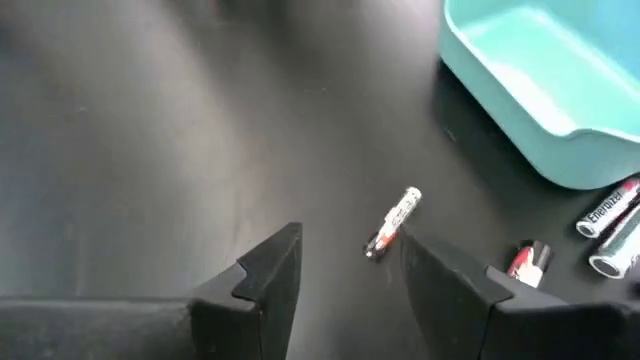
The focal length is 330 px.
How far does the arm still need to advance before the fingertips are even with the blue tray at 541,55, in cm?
14.4
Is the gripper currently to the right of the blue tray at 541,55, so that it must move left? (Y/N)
N.
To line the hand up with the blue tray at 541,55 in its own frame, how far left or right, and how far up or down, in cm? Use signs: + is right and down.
(14.1, -6.3)
